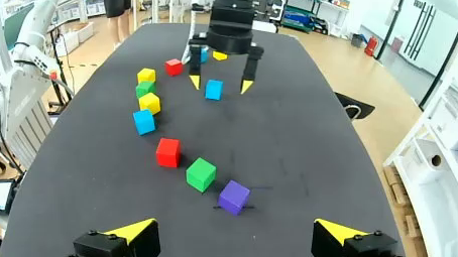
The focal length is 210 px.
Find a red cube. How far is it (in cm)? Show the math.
Pixel: (168, 152)
Opposite edges: (166, 166), (170, 139)
Apparent size = √((170 − 166)² + (166 − 139)²) = 27 px
Physical size ≈ 4.1 cm
Depth = focal length × physical size / apparent size = 210 × 4.1 / 27 = 31.9 cm
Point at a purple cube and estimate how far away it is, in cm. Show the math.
Pixel: (233, 198)
Opposite edges: (223, 191), (245, 204)
Apparent size = √((245 − 223)² + (204 − 191)²) = 26 px
Physical size ≈ 3.2 cm
Depth = focal length × physical size / apparent size = 210 × 3.2 / 26 = 25.8 cm
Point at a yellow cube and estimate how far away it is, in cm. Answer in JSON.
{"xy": [148, 102], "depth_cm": 36.1}
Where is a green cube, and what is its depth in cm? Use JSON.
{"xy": [200, 174], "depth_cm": 27.7}
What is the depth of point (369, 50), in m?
3.504
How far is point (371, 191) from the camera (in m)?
0.332
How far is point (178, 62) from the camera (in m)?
0.471
